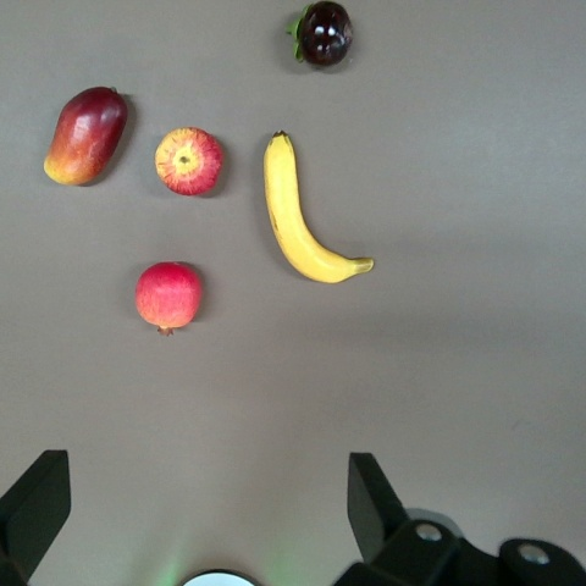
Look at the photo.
In the wrist cam, what up/down offset separates the end effector's pointing axis from the elongated dark red-orange fruit?
206 mm up
Tell me the distance from the viewpoint to the elongated dark red-orange fruit.
about 508 mm
can u tell if the elongated dark red-orange fruit is left or right of gripper
left
